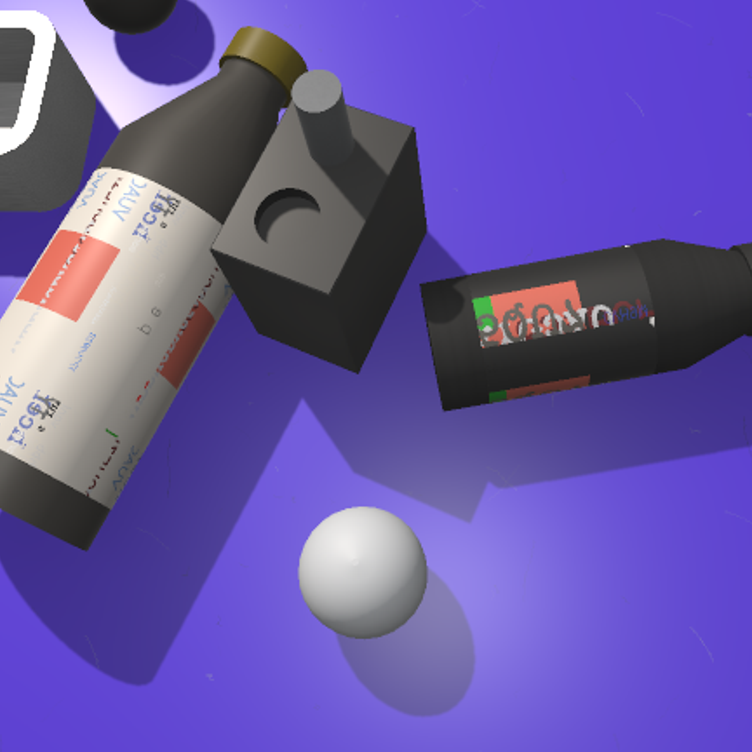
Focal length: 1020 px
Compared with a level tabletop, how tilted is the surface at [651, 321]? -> Approx. 31 deg.
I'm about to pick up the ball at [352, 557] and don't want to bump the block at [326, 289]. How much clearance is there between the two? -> Approx. 5.2 cm.
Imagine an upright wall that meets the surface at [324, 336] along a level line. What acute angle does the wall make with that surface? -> Approx. 0 deg.
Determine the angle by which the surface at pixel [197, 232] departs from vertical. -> Approx. 45 deg.
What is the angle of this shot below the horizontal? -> Approx. 70 deg.
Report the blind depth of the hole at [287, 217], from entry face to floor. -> Approx. 0.6 cm.
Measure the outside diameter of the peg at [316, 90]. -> Approx. 1.4 cm.
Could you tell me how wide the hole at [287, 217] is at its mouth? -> Approx. 2.0 cm.
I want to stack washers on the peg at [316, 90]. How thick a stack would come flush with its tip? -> Approx. 2.9 cm.
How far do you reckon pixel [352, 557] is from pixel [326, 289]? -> Approx. 7.8 cm.
